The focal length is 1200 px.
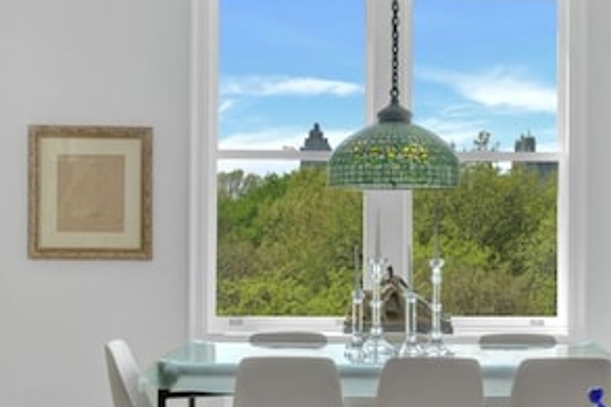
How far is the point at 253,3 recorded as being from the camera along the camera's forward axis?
6887 millimetres

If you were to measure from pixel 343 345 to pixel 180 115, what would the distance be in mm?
1741

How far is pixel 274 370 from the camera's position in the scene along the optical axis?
15.5ft

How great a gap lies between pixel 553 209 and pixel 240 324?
189 cm

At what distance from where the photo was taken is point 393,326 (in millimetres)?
5954

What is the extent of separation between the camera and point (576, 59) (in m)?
6.63

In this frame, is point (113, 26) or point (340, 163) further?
point (113, 26)

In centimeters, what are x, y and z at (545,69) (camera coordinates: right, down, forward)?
(137, -76, 678)

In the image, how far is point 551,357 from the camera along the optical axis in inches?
190

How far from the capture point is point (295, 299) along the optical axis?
267 inches

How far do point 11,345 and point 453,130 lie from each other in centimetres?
274

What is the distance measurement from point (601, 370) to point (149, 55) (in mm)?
3240

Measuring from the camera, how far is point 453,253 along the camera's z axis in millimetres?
6732

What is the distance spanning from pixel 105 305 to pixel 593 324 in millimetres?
2714

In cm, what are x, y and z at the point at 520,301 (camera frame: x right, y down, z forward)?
(122, 56, 672)

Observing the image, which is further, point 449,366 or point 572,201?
point 572,201

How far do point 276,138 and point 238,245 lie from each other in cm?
64

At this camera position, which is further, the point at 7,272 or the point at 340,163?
the point at 7,272

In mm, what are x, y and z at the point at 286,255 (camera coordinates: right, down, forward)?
(-105, 296, 6809)

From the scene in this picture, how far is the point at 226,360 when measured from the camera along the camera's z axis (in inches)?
201

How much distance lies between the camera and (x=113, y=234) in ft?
22.0
